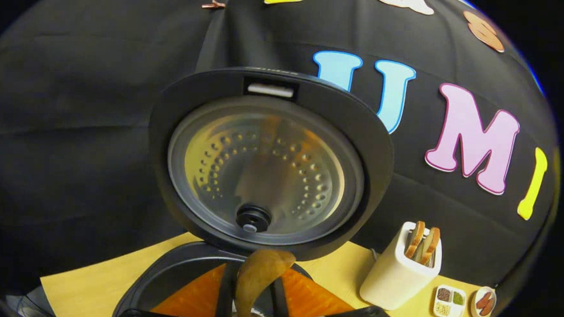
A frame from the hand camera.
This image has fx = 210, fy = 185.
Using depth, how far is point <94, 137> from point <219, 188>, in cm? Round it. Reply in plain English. My estimate is 76 centimeters.
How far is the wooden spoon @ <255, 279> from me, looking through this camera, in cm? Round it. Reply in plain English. Maybe 10 centimeters.
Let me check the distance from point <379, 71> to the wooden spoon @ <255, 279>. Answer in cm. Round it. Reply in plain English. Looks like 69 centimeters.
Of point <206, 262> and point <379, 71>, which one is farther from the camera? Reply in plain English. Point <379, 71>, I'd say.
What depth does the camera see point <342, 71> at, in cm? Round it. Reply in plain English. About 60 centimeters.
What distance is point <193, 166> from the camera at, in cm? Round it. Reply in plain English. The depth is 17 centimeters.
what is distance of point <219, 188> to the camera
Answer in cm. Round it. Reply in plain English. It's roughly 19 centimeters from the lens.
